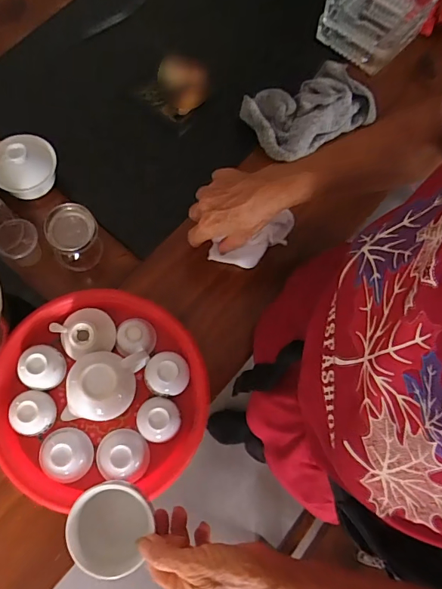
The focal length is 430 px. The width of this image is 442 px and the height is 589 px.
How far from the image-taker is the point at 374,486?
1.012 feet

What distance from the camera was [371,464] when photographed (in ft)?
0.994

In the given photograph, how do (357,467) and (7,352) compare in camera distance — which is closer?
(357,467)

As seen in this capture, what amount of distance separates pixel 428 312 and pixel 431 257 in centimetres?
3.3

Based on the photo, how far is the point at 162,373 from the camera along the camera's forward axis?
493mm

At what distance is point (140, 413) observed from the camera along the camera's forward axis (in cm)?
49.9

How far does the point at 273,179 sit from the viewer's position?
17.55 inches

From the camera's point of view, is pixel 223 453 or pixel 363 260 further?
pixel 223 453

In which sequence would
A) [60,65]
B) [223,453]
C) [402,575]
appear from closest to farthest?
[402,575] → [60,65] → [223,453]

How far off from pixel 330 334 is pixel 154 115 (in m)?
0.437

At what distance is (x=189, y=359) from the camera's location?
52.1 cm

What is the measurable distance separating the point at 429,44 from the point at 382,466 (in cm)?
71.9

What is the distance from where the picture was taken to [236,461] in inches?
49.18

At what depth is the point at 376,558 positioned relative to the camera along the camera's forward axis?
417 mm

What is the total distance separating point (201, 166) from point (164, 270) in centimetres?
19.8

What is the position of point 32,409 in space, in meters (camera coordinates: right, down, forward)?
(-0.218, 0.134, 0.473)

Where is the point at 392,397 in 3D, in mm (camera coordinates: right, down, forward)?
(111, 68, 288)

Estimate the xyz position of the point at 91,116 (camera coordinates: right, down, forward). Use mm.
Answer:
(-189, -257, 630)

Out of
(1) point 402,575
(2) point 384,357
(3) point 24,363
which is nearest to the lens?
(2) point 384,357

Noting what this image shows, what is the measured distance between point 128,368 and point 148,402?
0.167 feet

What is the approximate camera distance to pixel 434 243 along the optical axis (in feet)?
0.900

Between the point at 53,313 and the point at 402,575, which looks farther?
the point at 53,313

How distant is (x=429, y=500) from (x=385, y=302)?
13.1 centimetres
